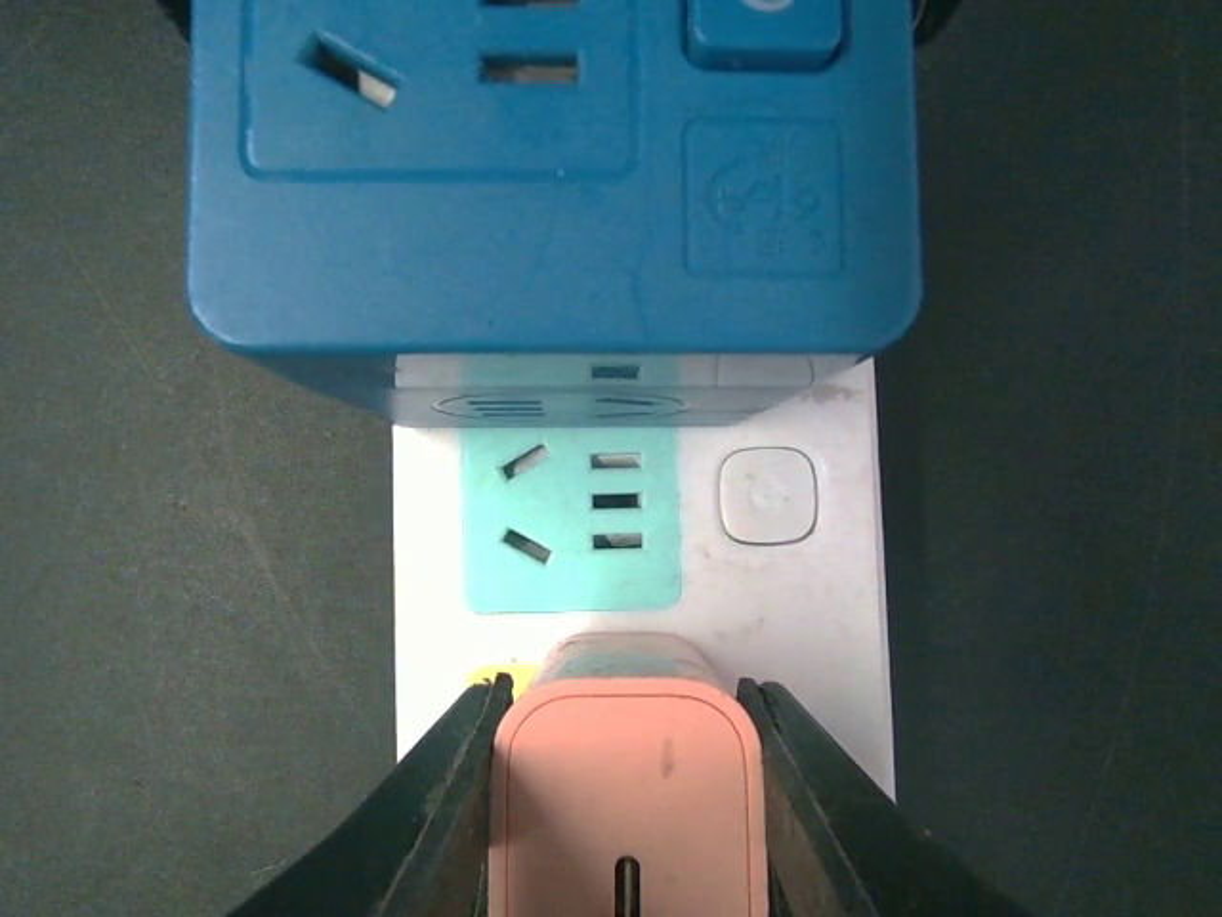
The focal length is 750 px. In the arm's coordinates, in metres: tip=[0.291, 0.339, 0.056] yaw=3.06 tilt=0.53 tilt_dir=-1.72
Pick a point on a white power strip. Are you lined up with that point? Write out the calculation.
White power strip: at (791, 612)
Where the gripper would land: (624, 721)
Error right in the image ~ 0.027 m
Error up in the image ~ 0.011 m
Image right, in the arm's axes = (cos(yaw), sin(yaw)) = (cos(3.06), sin(3.06)) = (-0.997, 0.082)
Image up, in the arm's axes = (-sin(yaw), cos(yaw)) = (-0.082, -0.997)
Move = error right * image right + error up * image up = 0.027 * (-0.997, 0.082) + 0.011 * (-0.082, -0.997) = (-0.028, -0.009) m
New position = tip + move = (0.291, 0.339) + (-0.028, -0.009) = (0.263, 0.330) m
Length of the move = sqrt((-0.028)**2 + (-0.009)**2) = 0.029 m
Lined up (within 0.02 m)? 0.029 >= 0.02, so no
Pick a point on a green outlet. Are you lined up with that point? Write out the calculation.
Green outlet: at (569, 511)
Where the gripper would land: (624, 721)
Error right in the image ~ -0.007 m
Error up in the image ~ 0.027 m
Image right, in the arm's axes = (cos(yaw), sin(yaw)) = (cos(3.06), sin(3.06)) = (-0.997, 0.082)
Image up, in the arm's axes = (-sin(yaw), cos(yaw)) = (-0.082, -0.997)
Move = error right * image right + error up * image up = -0.007 * (-0.997, 0.082) + 0.027 * (-0.082, -0.997) = (0.005, -0.027) m
New position = tip + move = (0.291, 0.339) + (0.005, -0.027) = (0.296, 0.312) m
Length of the move = sqrt(0.005**2 + (-0.027)**2) = 0.027 m
Lined up (within 0.02 m)? 0.027 >= 0.02, so no
